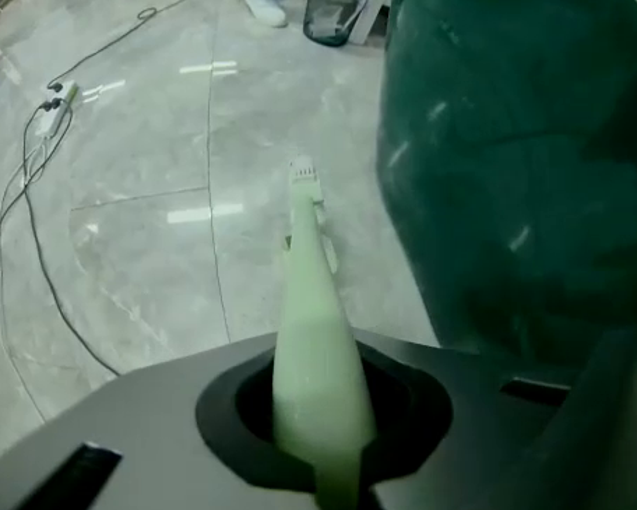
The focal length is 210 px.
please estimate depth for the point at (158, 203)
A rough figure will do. Estimated at 43 cm.
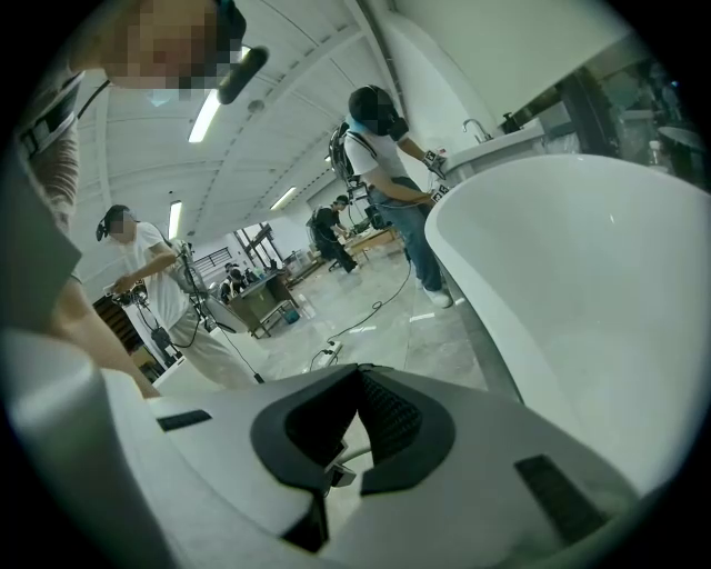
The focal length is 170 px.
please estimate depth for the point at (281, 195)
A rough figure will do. Estimated at 399 cm.
